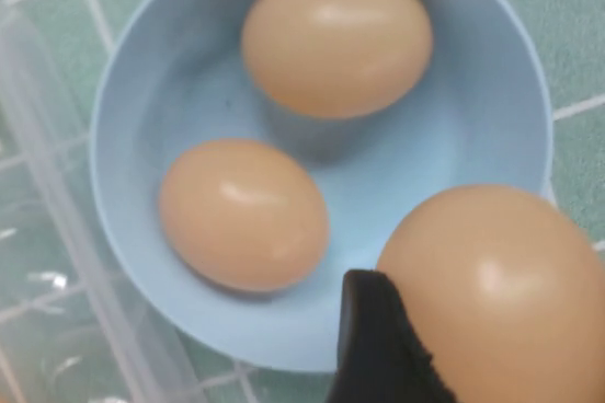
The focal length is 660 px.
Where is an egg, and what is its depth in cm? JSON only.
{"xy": [243, 212], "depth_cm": 18.3}
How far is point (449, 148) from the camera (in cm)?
20.4
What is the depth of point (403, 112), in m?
0.206
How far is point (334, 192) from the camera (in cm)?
21.2
